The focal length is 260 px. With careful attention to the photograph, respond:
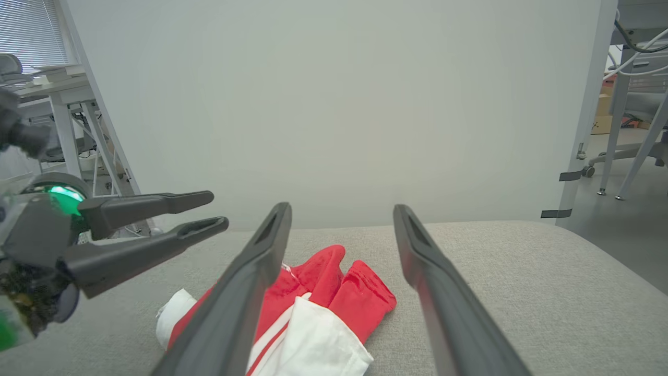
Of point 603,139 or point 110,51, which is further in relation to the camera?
point 603,139

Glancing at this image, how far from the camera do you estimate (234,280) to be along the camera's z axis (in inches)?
2.83

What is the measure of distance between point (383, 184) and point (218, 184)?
465 mm

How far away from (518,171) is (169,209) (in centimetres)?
65.7

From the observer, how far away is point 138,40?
610 millimetres

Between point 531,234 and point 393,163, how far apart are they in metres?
0.302

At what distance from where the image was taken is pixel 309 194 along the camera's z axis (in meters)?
0.689

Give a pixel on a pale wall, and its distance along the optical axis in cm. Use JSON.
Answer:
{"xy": [334, 105], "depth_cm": 58.3}

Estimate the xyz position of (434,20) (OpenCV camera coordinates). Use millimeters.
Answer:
(193, -322, 478)

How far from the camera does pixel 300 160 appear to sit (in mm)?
656

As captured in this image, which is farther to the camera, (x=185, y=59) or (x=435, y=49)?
(x=185, y=59)

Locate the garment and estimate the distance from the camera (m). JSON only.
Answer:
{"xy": [324, 303], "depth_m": 0.249}

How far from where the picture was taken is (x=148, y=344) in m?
0.275

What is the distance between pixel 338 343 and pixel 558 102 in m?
0.609

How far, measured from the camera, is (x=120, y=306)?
335mm

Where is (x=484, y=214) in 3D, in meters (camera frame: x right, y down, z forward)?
(0.367, 0.064, 0.619)

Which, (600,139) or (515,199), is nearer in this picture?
(515,199)

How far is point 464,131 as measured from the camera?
1.814ft

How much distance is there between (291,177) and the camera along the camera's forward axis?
68.1 centimetres
